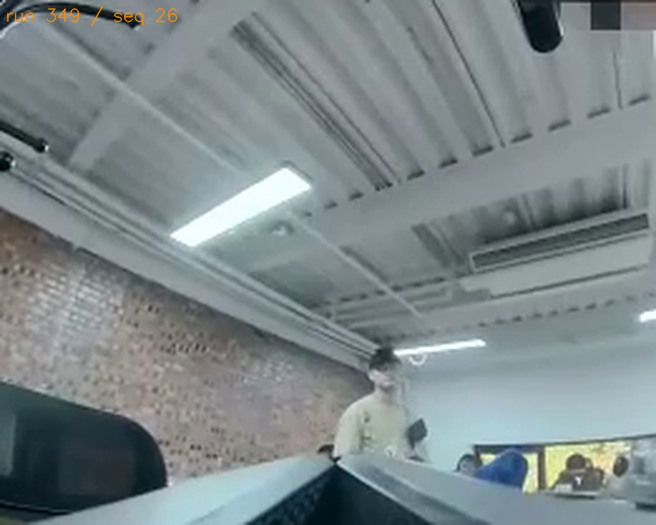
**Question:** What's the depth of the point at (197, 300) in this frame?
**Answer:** 3.25 meters

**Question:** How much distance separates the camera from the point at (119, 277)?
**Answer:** 2.78 meters

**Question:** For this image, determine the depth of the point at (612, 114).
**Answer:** 1.80 meters

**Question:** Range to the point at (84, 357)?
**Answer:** 2.42 meters

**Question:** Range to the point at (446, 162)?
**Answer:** 2.30 meters

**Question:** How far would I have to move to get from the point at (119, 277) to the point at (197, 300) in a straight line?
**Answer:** 0.71 meters

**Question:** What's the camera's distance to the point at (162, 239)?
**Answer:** 2.82 meters

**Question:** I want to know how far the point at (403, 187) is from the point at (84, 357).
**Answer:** 2.58 meters

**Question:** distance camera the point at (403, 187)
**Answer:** 2.54 meters

